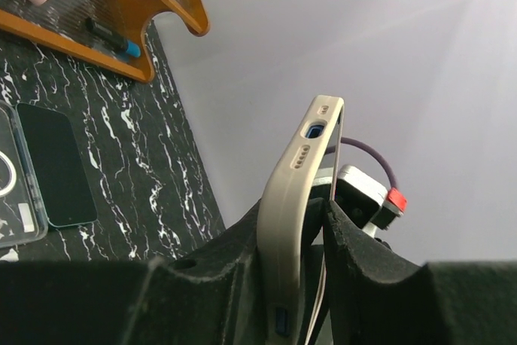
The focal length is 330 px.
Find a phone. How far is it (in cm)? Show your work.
Position in the image: (47, 126)
Endpoints: (40, 107), (75, 225)
Size in pixels = sqrt((75 - 40)^2 + (225 - 107)^2) = 123 px
Actual size: about 14.6 cm
Depth = focal length * actual size / size in pixels = 330 * 14.6 / 123 = 39.2 cm
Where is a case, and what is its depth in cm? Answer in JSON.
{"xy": [17, 212], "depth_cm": 31.8}
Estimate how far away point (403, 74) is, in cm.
74.8
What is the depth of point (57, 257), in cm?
34.3
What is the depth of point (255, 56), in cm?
79.6
